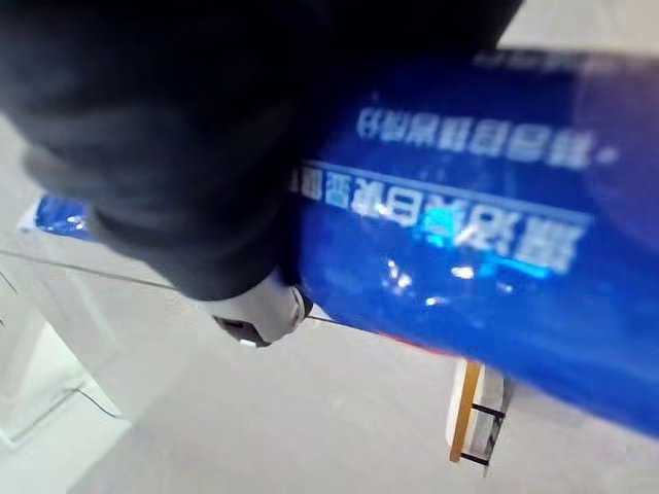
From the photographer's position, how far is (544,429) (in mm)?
493

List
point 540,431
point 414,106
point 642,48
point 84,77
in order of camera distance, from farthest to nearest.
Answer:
point 540,431 > point 642,48 > point 414,106 > point 84,77

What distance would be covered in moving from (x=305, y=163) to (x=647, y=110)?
0.06m

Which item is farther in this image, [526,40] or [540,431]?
[540,431]

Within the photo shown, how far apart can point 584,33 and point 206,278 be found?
1.225 feet

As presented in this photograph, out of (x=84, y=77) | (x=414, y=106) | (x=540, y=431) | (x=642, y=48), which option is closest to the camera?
(x=84, y=77)

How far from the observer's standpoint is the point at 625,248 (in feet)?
0.15

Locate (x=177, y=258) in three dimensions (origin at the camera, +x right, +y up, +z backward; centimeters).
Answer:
(-3.0, 0.0, -6.6)

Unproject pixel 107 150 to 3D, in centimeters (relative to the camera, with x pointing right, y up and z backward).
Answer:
(-3.2, 1.6, -4.8)

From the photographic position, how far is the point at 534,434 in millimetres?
508

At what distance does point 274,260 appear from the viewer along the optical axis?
0.08 metres

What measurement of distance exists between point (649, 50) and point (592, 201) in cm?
34.9

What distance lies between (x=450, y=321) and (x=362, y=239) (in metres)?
0.02

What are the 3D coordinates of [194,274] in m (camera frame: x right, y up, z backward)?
(-0.028, -0.004, -0.070)

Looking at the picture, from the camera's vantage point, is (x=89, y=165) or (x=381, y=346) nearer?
(x=89, y=165)

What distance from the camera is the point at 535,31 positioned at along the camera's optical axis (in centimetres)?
27.7

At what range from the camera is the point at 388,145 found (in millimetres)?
62

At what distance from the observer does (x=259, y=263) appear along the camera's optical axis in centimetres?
7.5

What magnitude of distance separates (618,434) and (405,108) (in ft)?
2.05

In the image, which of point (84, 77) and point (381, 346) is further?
point (381, 346)

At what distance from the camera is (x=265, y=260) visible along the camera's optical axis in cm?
7.6

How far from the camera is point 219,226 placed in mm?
62
